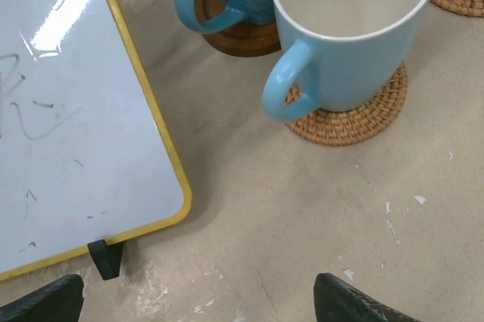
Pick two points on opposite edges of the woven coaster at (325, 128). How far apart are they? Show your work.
Actual span ≈ 7.8 cm
Opposite edges: (310, 140), (407, 89)
Span in the image = √((407 − 310)² + (140 − 89)²) = 110 px
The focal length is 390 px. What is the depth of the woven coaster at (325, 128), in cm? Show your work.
Distance = focal length × actual span / span in the image = 390 × 7.8 / 110 = 27.7 cm
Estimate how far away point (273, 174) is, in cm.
30.0
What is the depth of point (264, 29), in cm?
31.4
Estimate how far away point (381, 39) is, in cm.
19.0
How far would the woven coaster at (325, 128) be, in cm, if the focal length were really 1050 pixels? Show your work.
Distance = focal length × actual span / span in the image = 1050 × 7.8 / 110 = 74.5 cm
